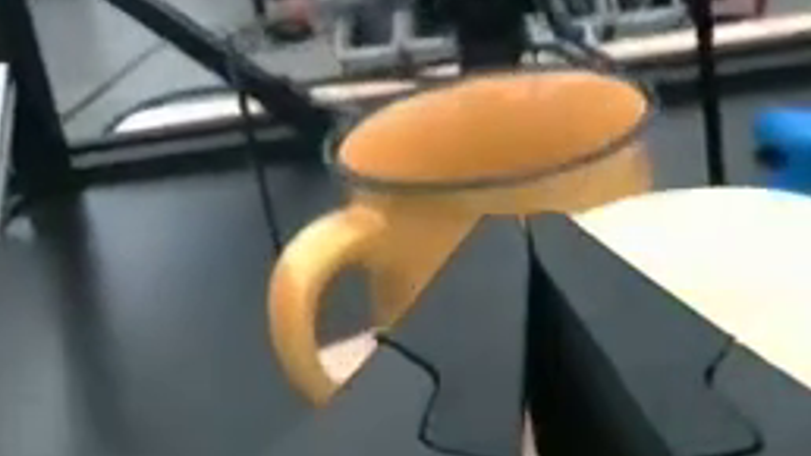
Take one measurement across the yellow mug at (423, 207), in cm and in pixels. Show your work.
Physical size ≈ 13.8 cm
Edges: (267, 310), (619, 79)
Size in the image = √((619 - 267)² + (310 - 79)²) = 421 px
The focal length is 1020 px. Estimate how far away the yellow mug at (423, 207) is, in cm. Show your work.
Depth = focal length · physical size / size in the image = 1020 · 13.8 / 421 = 33.4 cm
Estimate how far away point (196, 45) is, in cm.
74.0
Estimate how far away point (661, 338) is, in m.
0.075
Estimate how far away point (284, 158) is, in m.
0.739
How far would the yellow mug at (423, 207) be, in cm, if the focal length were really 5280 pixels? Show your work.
Depth = focal length · physical size / size in the image = 5280 · 13.8 / 421 = 173.1 cm
